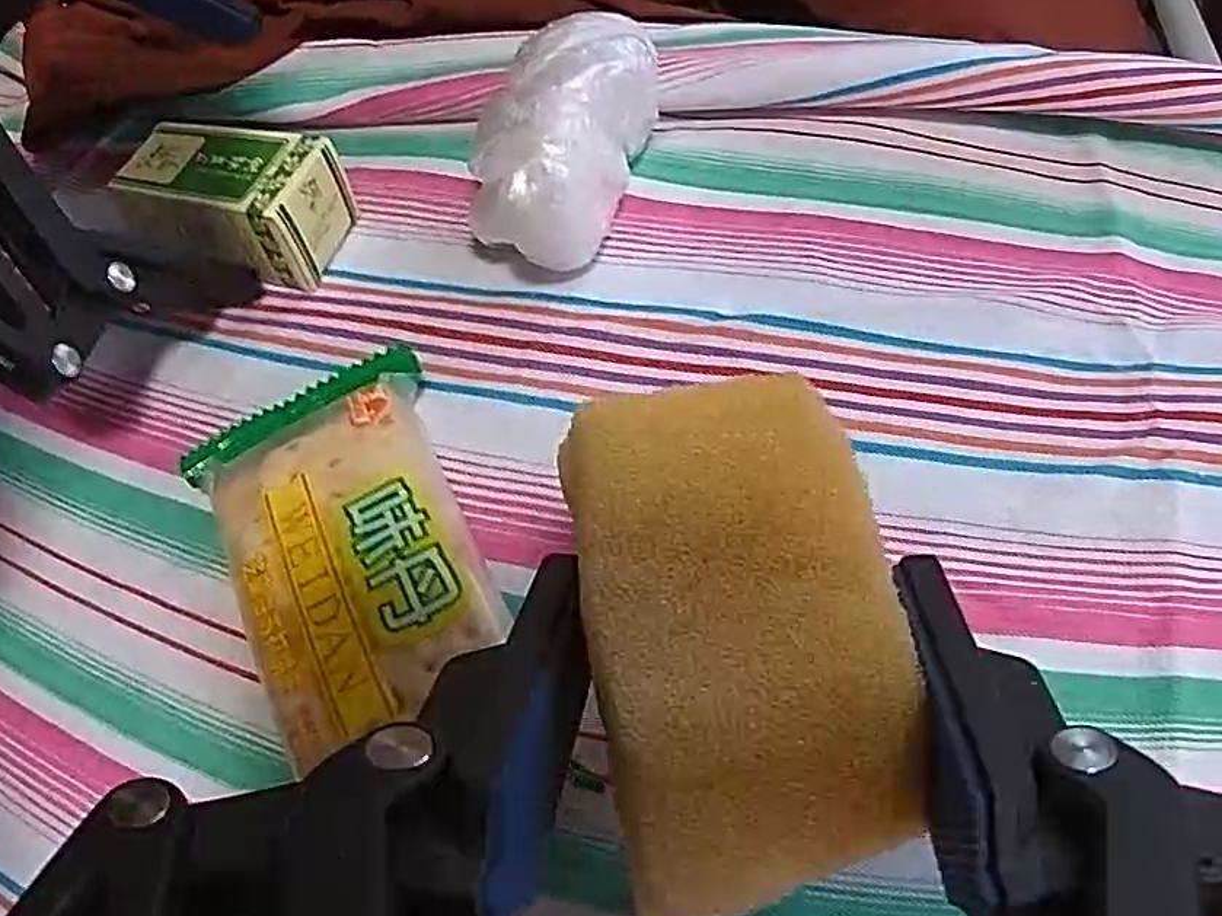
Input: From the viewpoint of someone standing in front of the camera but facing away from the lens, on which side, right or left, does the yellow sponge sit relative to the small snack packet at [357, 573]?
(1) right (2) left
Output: 1
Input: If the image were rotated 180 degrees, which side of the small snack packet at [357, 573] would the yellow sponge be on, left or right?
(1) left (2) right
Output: 1
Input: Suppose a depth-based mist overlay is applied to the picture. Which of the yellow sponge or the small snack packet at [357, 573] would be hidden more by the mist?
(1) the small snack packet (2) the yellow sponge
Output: 1
